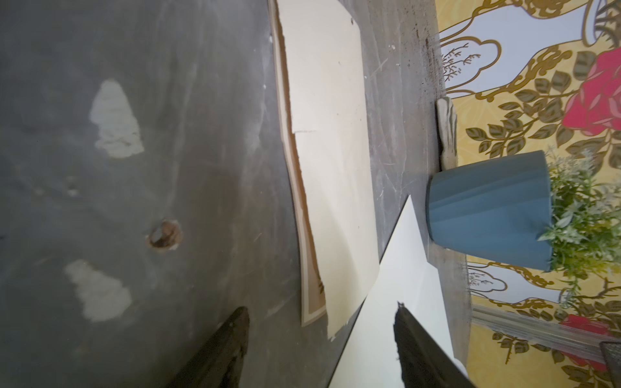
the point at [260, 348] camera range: 10 cm.
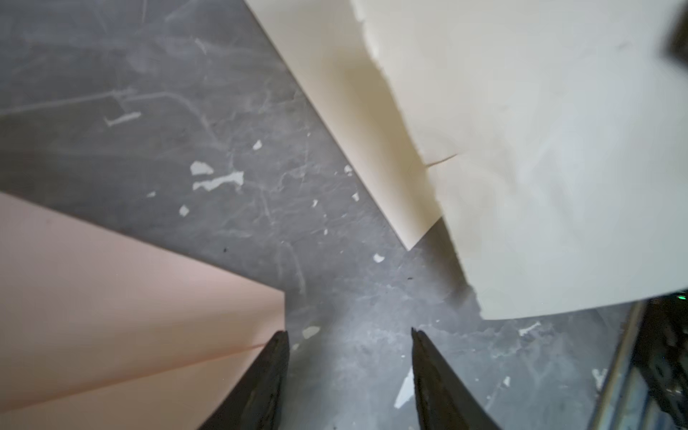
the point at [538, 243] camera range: 11 cm.
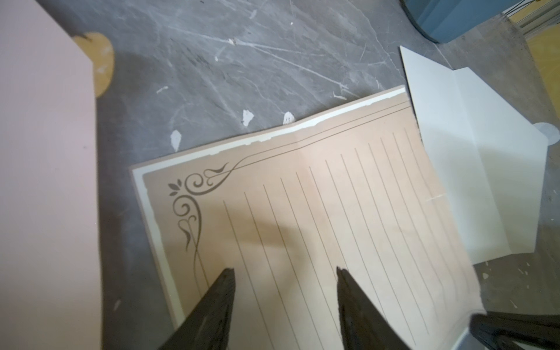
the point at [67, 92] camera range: 7 cm.
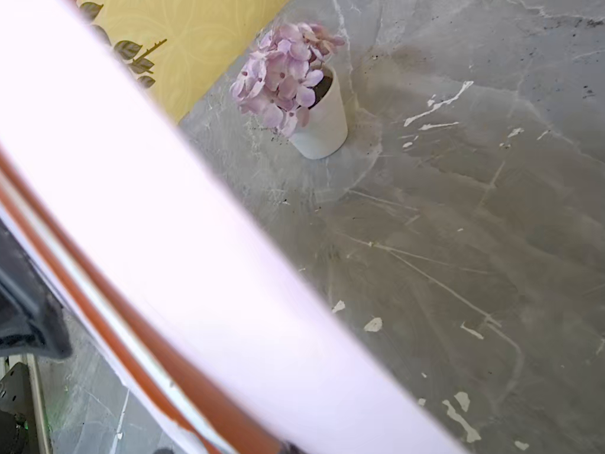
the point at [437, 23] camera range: 45 cm.
